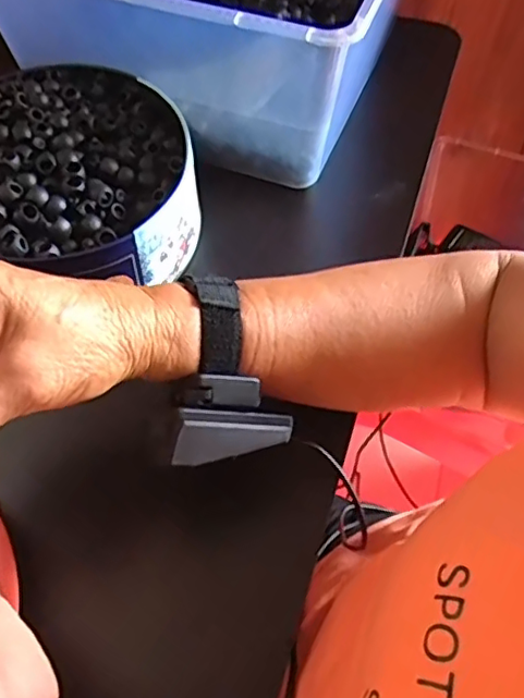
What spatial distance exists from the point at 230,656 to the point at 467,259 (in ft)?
0.866

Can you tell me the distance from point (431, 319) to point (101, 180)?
0.739 ft

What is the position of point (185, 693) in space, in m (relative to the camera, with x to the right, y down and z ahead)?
(-0.043, 0.193, 0.363)

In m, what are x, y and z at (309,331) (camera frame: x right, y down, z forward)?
(0.024, -0.009, 0.318)

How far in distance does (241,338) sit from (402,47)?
399 mm

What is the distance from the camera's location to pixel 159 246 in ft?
1.293

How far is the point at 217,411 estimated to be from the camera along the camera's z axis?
0.297 m

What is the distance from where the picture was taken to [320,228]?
0.522 meters

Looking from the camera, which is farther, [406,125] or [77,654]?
[406,125]

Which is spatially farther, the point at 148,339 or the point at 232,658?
the point at 232,658

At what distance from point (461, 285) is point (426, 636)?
7.10 inches

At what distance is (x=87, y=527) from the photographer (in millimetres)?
395

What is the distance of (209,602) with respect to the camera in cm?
39.3

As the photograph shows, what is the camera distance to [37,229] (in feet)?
1.213

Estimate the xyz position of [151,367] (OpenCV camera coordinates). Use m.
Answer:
(-0.051, 0.008, 0.292)

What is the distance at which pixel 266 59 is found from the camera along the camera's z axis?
15.17 inches

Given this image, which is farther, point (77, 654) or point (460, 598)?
point (77, 654)

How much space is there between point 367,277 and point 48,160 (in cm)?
21.7

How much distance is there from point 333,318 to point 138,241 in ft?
0.432

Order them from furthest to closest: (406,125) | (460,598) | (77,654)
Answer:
(406,125)
(77,654)
(460,598)

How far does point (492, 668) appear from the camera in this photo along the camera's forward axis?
200mm

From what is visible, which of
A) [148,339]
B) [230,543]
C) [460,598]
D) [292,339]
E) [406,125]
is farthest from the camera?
[406,125]

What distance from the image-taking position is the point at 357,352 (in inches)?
12.80
